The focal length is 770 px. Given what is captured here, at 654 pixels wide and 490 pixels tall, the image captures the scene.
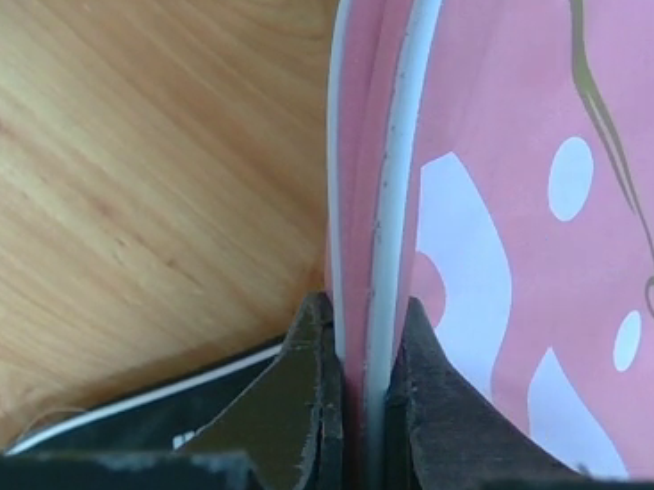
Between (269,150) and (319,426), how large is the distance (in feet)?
0.92

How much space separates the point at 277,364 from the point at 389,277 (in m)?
0.02

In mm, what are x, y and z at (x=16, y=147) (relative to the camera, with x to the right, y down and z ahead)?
(-127, -41, 324)

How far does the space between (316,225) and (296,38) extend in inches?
3.46

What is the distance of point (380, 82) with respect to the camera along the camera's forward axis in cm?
11.2

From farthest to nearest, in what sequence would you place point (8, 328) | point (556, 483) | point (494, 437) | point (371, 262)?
point (8, 328), point (371, 262), point (494, 437), point (556, 483)

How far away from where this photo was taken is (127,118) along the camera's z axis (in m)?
0.34

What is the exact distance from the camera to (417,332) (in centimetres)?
12.1

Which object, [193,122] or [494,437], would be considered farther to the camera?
[193,122]

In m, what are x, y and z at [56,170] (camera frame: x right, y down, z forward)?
(-0.114, -0.032, 0.331)

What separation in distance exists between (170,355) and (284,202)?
8.8 centimetres

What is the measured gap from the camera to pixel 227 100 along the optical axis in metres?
0.35

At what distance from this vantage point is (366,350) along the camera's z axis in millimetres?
110

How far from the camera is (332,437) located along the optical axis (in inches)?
3.33

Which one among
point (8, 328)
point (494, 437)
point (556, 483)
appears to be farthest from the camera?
point (8, 328)

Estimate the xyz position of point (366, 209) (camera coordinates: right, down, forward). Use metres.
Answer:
(0.006, -0.005, 0.109)

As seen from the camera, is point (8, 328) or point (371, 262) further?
point (8, 328)

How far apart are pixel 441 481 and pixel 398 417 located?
0.072 ft

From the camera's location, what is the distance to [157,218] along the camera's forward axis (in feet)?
1.14

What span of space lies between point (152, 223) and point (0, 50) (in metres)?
0.09

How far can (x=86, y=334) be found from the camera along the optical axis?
0.35 m

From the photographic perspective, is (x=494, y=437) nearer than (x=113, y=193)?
Yes

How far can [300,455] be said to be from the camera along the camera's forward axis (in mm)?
77
